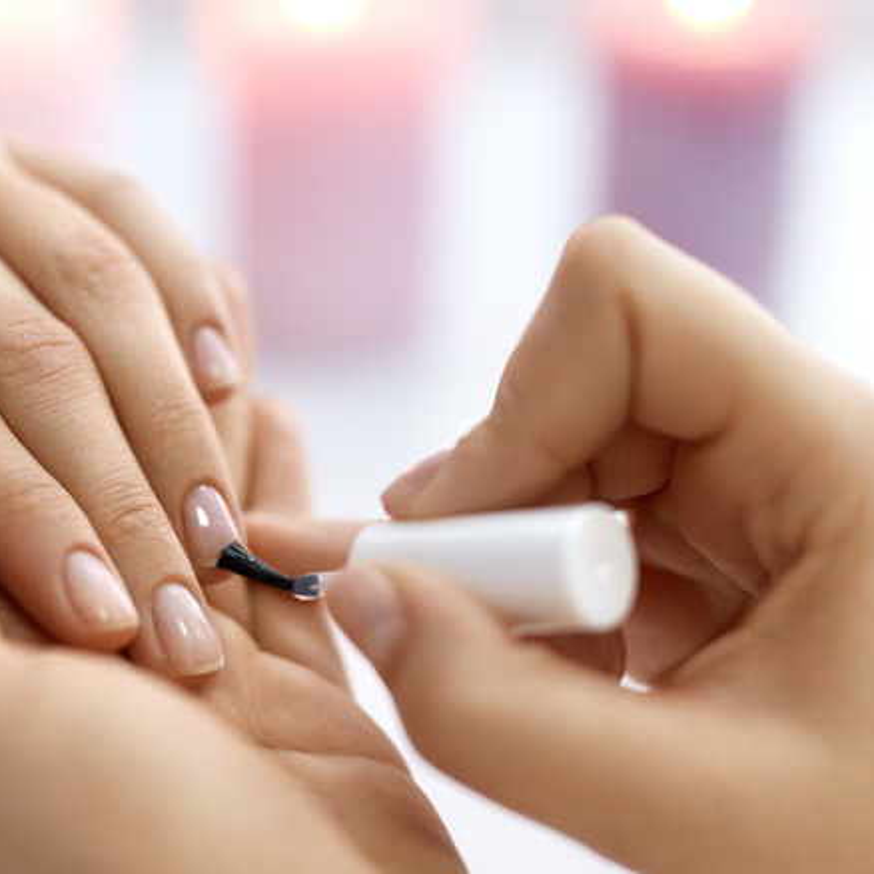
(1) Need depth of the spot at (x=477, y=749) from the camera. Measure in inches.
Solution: Looks like 14.6 in.
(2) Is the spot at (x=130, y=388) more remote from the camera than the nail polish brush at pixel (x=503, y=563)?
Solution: Yep.
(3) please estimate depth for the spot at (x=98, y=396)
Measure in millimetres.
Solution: Approximately 463 mm.
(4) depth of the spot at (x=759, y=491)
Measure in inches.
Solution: It's about 15.7 in away.
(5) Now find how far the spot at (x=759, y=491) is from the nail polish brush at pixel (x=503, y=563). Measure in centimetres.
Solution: 4.7 cm or so.
